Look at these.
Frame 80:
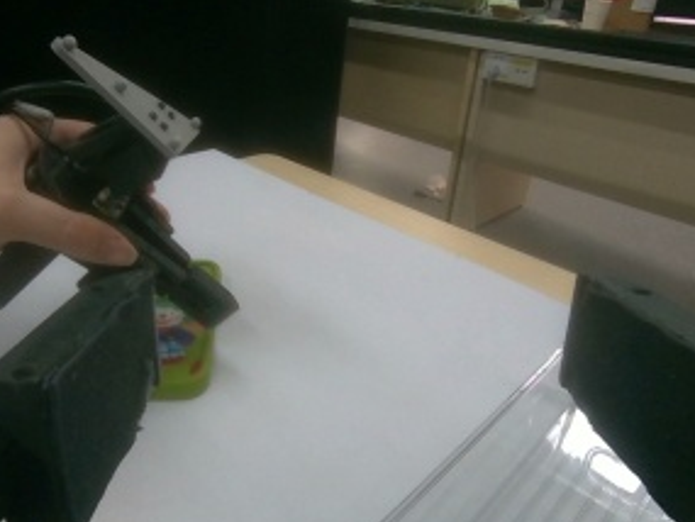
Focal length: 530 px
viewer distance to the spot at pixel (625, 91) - 148.7 cm
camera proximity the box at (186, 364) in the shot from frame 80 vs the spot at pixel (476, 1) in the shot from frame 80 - The box at (186, 364) in the shot from frame 80
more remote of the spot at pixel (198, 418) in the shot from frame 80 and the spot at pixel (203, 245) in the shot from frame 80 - The spot at pixel (203, 245) in the shot from frame 80
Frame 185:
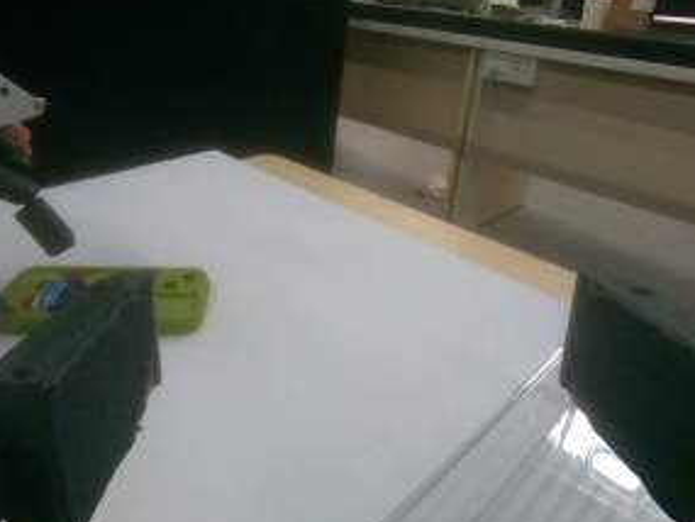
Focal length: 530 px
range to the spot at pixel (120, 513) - 24.8 cm
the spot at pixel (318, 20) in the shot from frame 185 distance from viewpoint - 145.8 cm
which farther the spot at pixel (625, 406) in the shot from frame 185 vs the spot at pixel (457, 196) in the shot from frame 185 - The spot at pixel (457, 196) in the shot from frame 185
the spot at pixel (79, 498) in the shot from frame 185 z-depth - 6.6 cm
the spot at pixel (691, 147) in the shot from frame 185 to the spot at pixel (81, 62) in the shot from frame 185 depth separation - 32.8 cm
